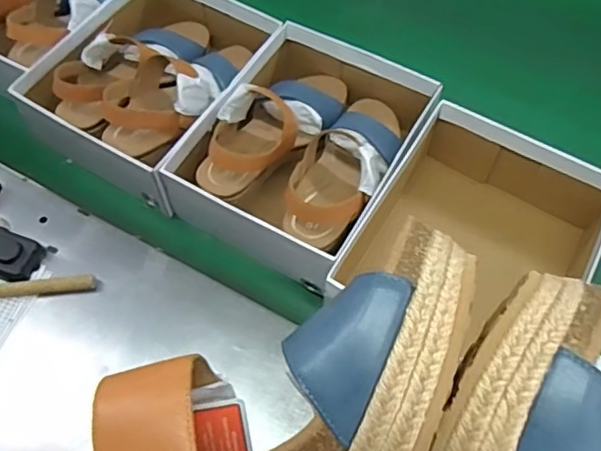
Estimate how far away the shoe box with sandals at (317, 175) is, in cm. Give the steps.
Endpoints: (353, 46), (232, 247)
Real size ~ 27.6 cm
Size in the image = sqrt((353 - 232)**2 + (247 - 46)**2) = 235 px
Focal length ~ 580 px
Distance from the camera = focal length * real size / size in the image = 580 * 27.6 / 235 = 68.1 cm
